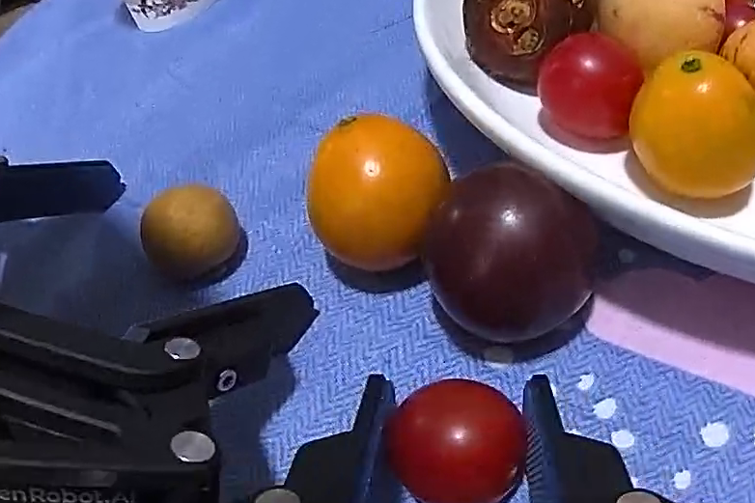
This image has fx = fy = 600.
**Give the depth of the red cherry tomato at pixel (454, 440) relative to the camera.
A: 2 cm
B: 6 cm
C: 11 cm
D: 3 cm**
C: 11 cm

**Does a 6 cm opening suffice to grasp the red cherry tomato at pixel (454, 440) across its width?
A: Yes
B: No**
A: Yes

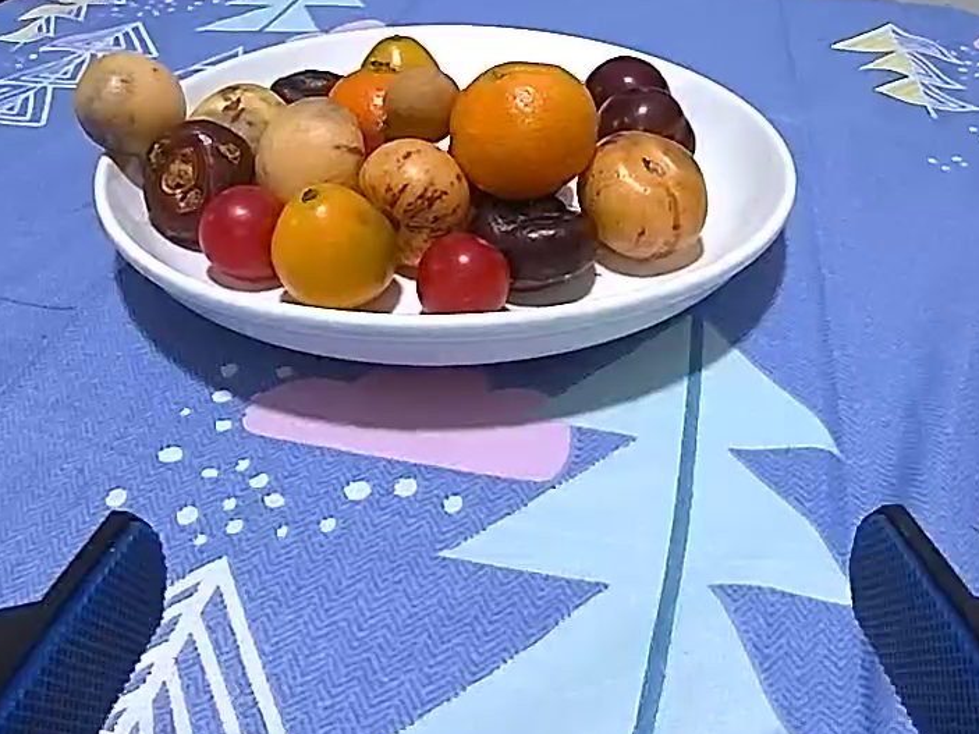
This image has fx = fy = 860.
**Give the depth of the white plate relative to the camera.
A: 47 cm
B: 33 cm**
B: 33 cm

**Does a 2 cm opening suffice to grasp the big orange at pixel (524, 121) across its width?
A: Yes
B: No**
B: No

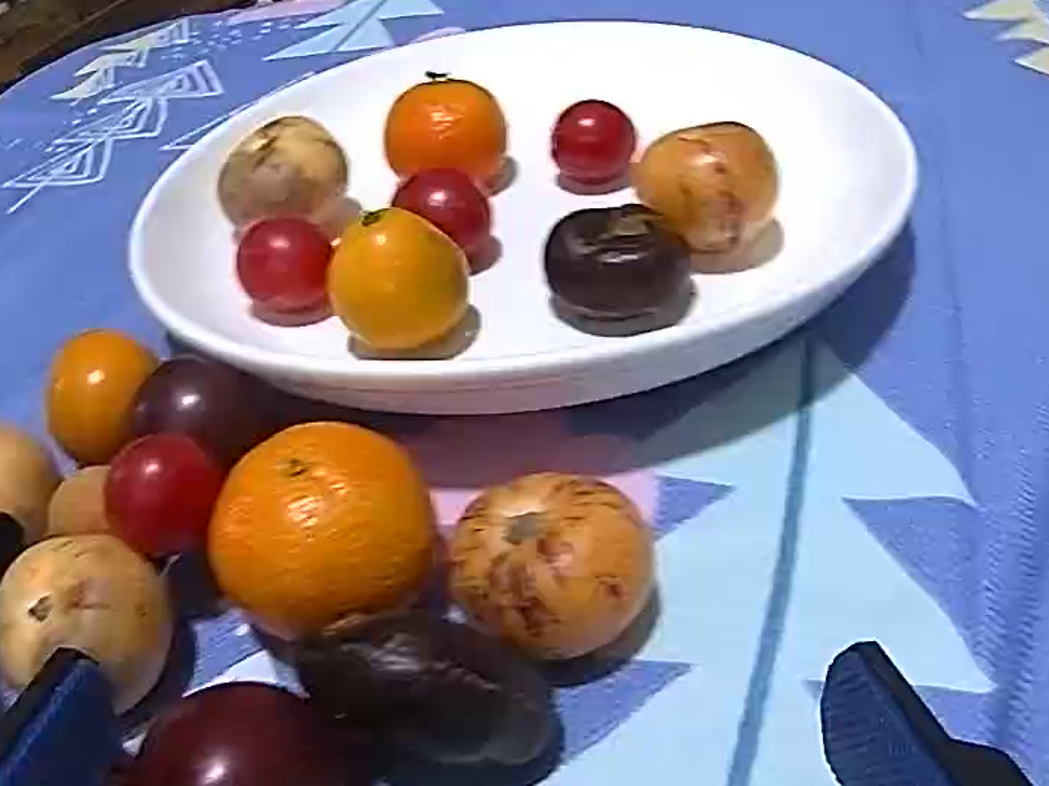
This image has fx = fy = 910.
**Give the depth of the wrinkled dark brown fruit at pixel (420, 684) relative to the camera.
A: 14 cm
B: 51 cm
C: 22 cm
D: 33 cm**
A: 14 cm

